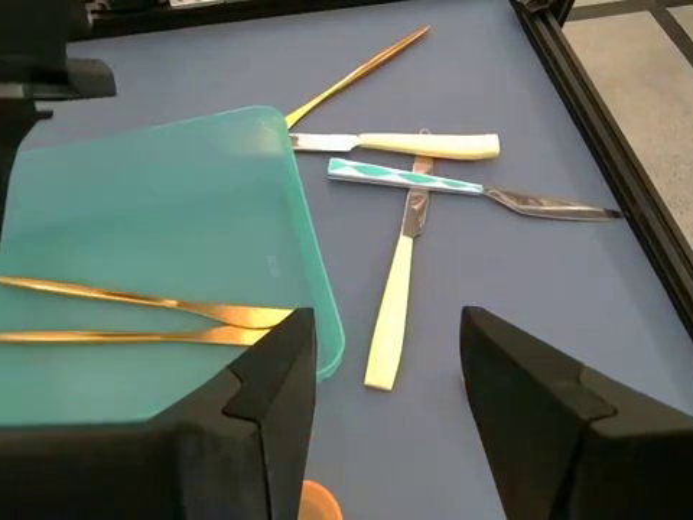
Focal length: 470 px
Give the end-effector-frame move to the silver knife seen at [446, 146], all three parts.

right 0.068m, then up 0.010m, then forward 0.285m

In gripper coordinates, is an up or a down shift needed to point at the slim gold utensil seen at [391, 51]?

up

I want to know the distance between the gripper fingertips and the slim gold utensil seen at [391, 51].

0.390m

